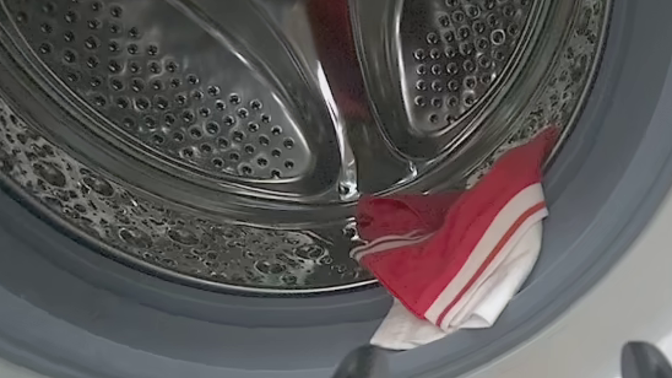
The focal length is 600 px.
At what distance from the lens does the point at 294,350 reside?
10.35 inches

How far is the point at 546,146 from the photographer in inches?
11.31

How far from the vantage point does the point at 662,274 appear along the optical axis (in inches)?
9.98

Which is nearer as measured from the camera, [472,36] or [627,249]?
[627,249]

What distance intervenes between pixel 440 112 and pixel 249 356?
1.200ft

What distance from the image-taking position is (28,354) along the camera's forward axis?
251 mm

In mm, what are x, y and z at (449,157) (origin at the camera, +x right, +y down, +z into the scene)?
(107, -30, 574)

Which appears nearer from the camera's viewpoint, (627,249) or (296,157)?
(627,249)

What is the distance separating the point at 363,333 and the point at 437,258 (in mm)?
48

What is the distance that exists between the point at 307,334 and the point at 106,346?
0.077 m

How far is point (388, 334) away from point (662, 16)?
16.9 cm

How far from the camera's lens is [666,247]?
0.810 ft

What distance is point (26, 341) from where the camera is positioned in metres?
0.250

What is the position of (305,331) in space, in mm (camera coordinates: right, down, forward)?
(-13, 63, 269)

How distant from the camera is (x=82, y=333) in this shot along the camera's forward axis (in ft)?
0.833

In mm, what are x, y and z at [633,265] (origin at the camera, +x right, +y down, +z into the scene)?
(133, 33, 251)

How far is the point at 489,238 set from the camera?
26.1 centimetres

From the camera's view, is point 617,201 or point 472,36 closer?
point 617,201

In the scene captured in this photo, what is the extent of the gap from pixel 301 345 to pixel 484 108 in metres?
0.367

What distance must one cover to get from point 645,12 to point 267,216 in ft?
1.337

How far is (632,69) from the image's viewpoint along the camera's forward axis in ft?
0.760
